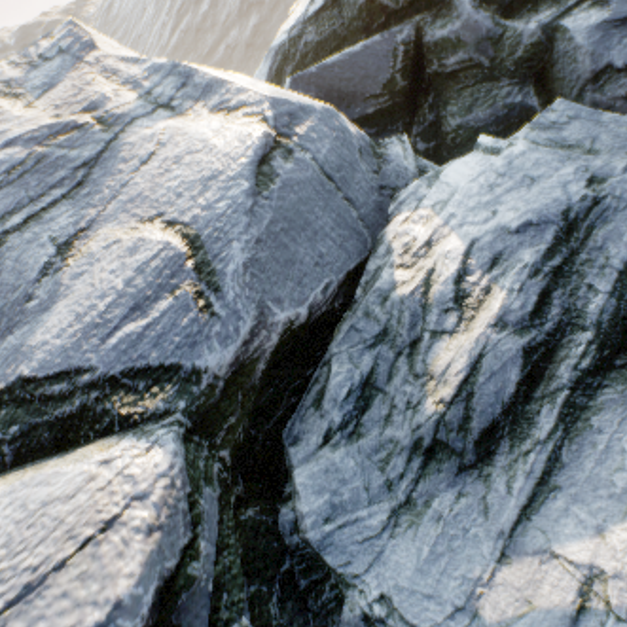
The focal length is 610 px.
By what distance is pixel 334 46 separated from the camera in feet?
45.9

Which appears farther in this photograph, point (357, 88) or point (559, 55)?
point (357, 88)

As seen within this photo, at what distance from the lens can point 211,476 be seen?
18.1ft

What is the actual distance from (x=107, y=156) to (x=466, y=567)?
7163 mm

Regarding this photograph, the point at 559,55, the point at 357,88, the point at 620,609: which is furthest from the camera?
the point at 357,88

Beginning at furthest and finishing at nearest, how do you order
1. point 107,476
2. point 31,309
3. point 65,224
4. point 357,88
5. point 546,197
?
point 357,88 → point 65,224 → point 31,309 → point 546,197 → point 107,476

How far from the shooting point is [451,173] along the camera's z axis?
7839 millimetres

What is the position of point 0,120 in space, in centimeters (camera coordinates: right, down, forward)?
(-516, -319, 1015)

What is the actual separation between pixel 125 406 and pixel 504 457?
3.46 meters

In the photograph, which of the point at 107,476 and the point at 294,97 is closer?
the point at 107,476

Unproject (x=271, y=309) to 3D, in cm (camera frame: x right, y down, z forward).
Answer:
(-42, -4, 620)

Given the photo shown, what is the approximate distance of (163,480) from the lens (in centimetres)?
463

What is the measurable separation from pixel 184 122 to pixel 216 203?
2.49m

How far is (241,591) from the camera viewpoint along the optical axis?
5.31 m

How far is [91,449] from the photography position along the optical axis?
5.31 metres

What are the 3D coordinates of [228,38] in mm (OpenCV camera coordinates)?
(-10601, -34296, 76271)

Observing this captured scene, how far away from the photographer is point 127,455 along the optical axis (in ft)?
16.2

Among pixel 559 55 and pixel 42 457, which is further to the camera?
pixel 559 55

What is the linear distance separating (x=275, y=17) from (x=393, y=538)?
248 feet

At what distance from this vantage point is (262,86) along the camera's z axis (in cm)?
930

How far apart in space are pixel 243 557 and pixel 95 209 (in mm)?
4796

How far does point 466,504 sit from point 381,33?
31.4ft

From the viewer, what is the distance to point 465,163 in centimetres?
786
